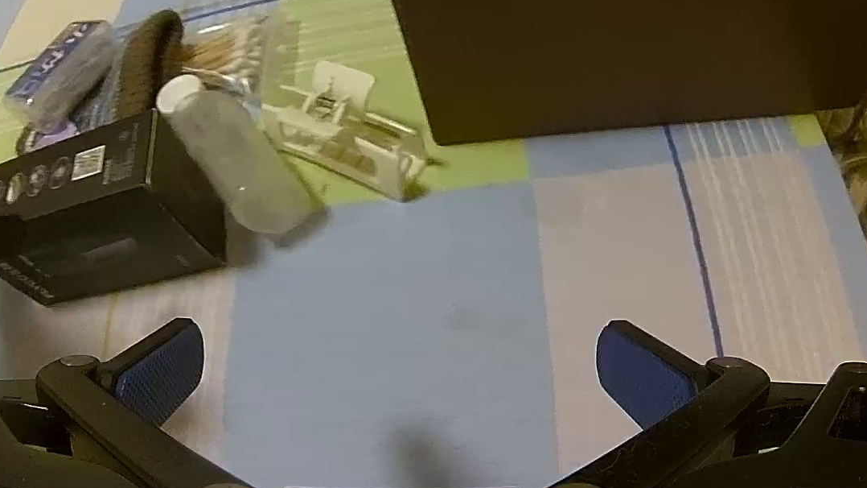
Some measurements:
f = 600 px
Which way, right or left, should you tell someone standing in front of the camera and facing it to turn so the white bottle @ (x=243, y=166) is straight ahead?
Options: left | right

right

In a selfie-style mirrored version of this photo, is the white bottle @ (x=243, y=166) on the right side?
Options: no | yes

yes

